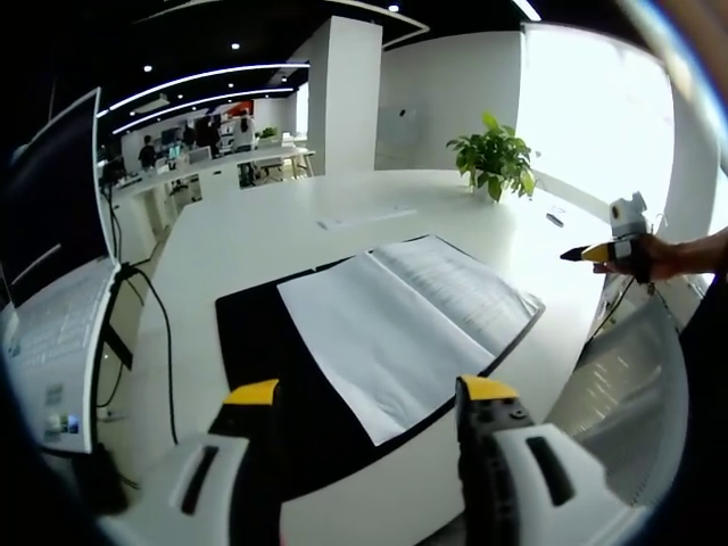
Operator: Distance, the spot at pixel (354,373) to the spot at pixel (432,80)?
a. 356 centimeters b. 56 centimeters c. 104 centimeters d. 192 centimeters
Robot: a. 356 centimeters
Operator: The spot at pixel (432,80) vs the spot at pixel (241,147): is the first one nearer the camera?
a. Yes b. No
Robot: a. Yes
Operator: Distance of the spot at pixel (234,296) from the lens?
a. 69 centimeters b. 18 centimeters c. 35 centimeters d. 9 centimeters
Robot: c. 35 centimeters
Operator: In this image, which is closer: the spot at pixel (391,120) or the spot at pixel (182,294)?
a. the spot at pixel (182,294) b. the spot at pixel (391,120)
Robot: a. the spot at pixel (182,294)
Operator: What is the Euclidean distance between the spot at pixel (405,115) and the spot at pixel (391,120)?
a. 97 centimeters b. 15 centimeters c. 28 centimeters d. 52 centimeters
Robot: c. 28 centimeters
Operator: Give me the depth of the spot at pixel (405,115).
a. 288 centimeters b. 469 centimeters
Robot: a. 288 centimeters
